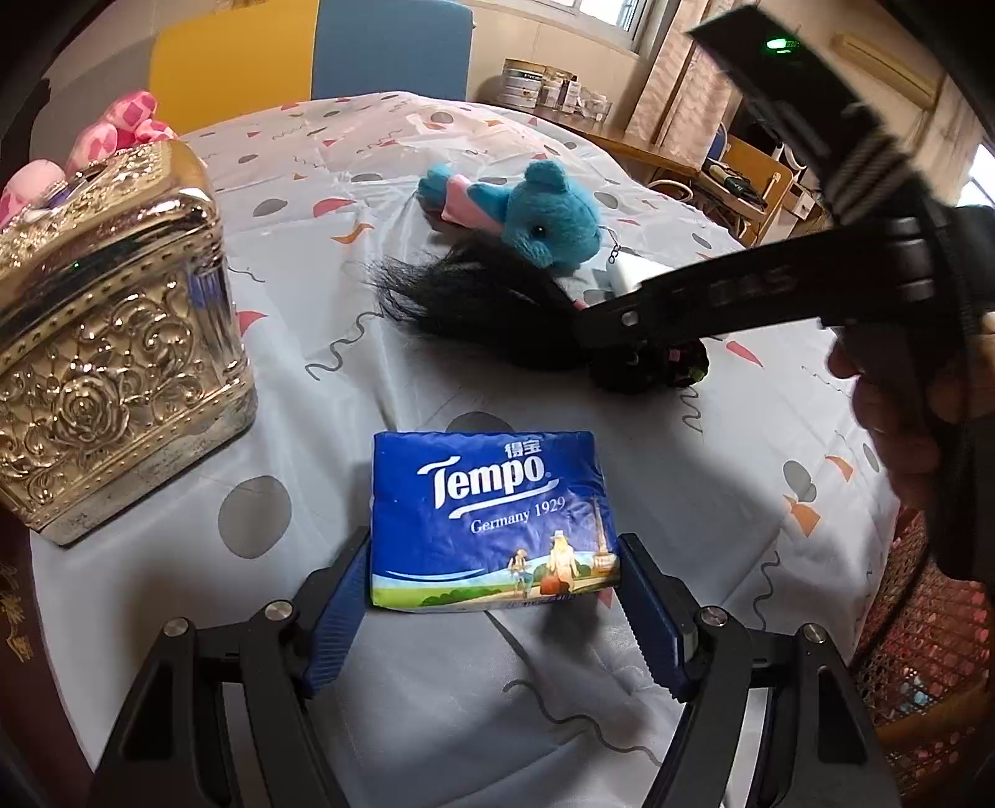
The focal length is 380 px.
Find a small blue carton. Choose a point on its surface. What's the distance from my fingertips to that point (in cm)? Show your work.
Where the fingertips would meet: pixel (493, 533), depth ≈ 13.1 cm
Small blue carton: pixel (482, 520), depth ≈ 10.6 cm
Ahead = object depth - fingertip depth = 10.6 - 13.1 = -2.5 cm
Right of the fingertips ≈ -0.3 cm
Down from the fingertips ≈ -1.1 cm
Distance = √(ahead² + right² + down²) = √((-2.5)² + (-0.3)² + (-1.1)²) = 2.7 cm
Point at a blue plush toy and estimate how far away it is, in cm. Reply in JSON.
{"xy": [547, 217], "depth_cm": 20.5}
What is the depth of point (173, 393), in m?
0.089
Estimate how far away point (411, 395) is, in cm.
15.9
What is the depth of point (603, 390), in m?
0.186
